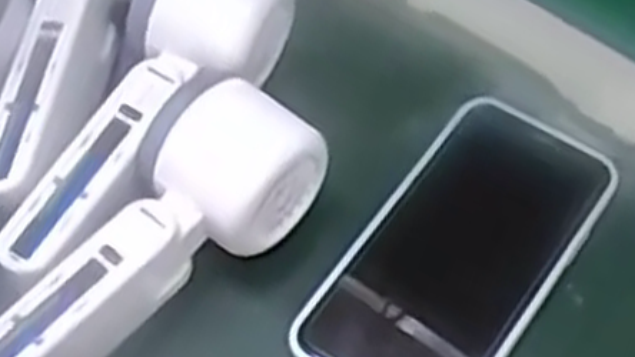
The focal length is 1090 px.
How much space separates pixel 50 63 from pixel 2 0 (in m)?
0.033

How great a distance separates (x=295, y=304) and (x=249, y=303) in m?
0.017

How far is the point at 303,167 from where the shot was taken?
0.417 m

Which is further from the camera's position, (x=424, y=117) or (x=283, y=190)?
(x=424, y=117)

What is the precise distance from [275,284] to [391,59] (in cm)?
12.2

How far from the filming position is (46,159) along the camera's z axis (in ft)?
1.378

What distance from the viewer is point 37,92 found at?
42.7cm

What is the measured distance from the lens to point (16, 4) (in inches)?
17.19

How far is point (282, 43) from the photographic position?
0.475m

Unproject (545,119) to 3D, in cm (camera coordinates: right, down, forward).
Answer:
(9.6, -2.5, 45.6)

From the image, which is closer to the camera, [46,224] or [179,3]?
[46,224]

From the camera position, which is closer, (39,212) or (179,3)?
(39,212)

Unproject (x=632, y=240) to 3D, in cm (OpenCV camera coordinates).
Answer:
(12.6, 2.5, 43.1)

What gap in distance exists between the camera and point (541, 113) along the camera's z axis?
0.459 metres

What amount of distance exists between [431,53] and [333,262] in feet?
0.372

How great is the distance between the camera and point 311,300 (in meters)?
0.414

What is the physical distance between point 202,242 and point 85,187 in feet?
0.157

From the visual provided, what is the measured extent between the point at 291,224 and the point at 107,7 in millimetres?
120

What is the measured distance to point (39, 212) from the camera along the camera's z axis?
39.8cm

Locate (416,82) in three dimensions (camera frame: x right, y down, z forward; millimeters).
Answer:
(43, -42, 472)

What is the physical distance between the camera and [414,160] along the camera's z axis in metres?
0.449
